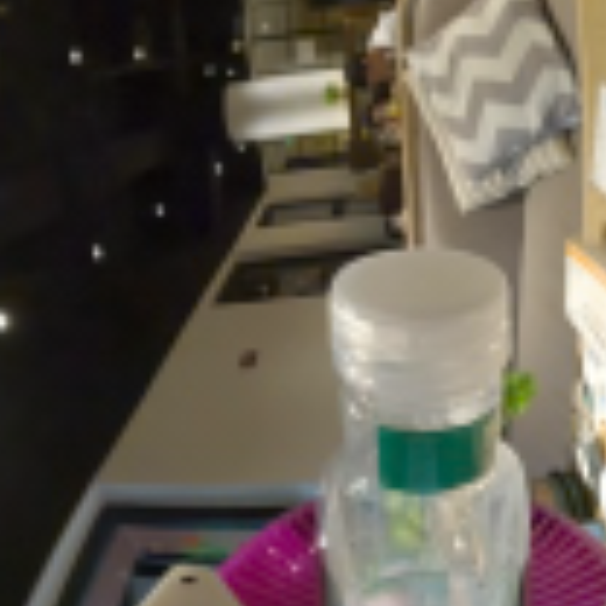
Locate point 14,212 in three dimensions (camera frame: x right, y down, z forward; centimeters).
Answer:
(-180.4, -52.3, 268.5)

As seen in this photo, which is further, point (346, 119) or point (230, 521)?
point (346, 119)

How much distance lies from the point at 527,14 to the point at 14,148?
2886 mm

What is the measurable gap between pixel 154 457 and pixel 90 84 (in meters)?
2.714

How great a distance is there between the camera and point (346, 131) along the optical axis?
5262 mm

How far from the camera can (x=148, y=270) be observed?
4347 millimetres

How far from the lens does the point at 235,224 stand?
5736mm

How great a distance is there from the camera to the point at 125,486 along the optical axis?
86.57 inches

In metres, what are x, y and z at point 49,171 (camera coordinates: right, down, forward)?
(-1.753, -0.841, 3.018)

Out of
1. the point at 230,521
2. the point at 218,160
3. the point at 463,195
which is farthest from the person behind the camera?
the point at 218,160

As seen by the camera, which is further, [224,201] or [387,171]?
[224,201]

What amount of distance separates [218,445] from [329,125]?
143.82 inches

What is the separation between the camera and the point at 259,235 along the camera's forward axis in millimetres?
5450

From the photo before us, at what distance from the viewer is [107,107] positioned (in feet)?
12.010

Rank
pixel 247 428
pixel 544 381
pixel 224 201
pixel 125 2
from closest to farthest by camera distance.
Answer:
pixel 544 381 < pixel 247 428 < pixel 125 2 < pixel 224 201

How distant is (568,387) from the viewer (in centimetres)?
104.9

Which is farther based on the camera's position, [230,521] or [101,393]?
[101,393]

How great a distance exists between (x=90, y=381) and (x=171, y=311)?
96.4cm

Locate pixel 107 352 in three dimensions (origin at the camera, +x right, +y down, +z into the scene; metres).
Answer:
(-1.467, 0.354, 3.565)

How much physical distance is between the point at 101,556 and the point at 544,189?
227.4cm

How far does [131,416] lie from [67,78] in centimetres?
231.5

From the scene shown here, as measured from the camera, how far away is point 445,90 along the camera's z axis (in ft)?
3.653

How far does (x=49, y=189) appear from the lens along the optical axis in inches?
119.44
